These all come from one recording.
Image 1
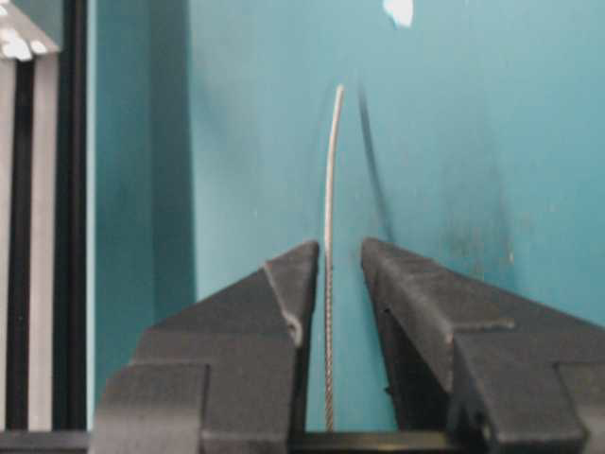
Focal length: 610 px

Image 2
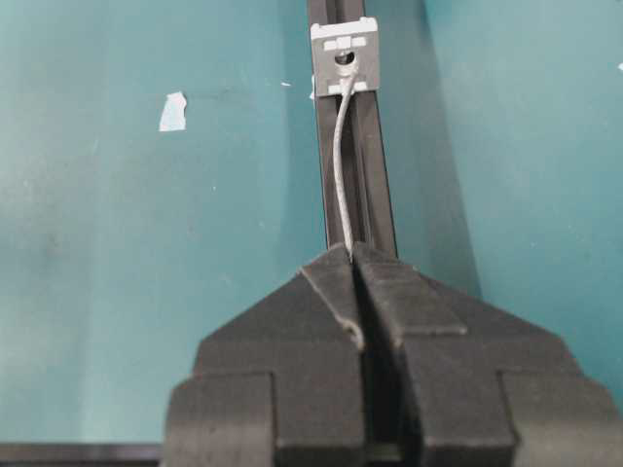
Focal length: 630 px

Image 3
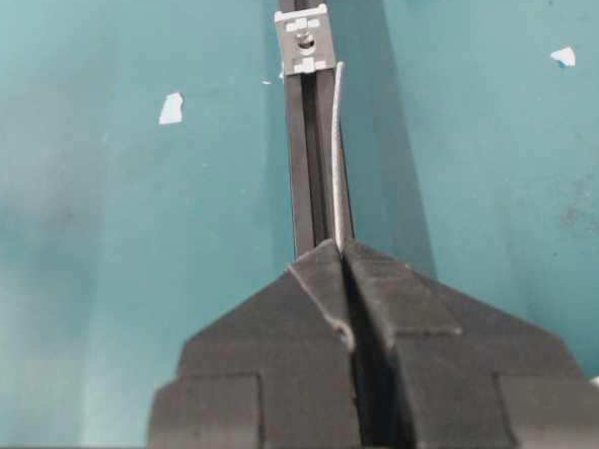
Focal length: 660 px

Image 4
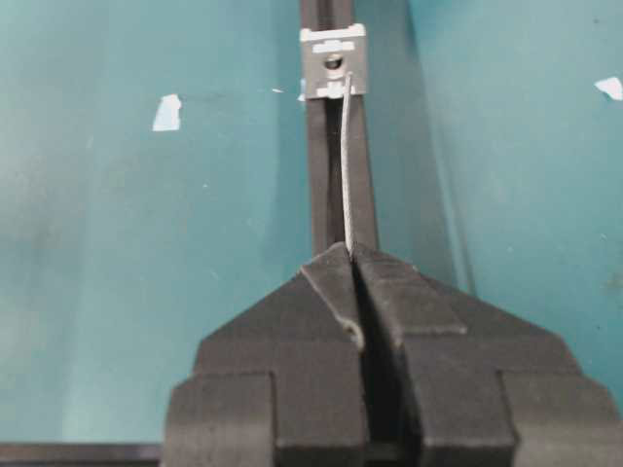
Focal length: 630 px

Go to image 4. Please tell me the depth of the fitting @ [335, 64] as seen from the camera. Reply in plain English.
The fitting @ [335, 64] has a depth from the camera of 0.198 m.
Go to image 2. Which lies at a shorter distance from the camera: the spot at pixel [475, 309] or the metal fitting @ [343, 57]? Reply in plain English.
For the spot at pixel [475, 309] versus the metal fitting @ [343, 57], closer to the camera is the spot at pixel [475, 309].
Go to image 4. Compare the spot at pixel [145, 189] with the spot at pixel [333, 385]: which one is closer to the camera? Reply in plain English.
Looking at the spot at pixel [145, 189] and the spot at pixel [333, 385], the camera sits closer to the spot at pixel [333, 385].
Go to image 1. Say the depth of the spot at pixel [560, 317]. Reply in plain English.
The z-distance from the camera to the spot at pixel [560, 317] is 0.091 m.
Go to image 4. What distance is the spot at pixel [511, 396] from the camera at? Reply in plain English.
The camera is separated from the spot at pixel [511, 396] by 0.075 m.
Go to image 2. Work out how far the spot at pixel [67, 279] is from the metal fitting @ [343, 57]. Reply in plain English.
Measured in 3D, the distance from the spot at pixel [67, 279] to the metal fitting @ [343, 57] is 0.124 m.
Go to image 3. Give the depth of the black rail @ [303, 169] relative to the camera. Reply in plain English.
Measured from the camera, the black rail @ [303, 169] is 0.230 m away.
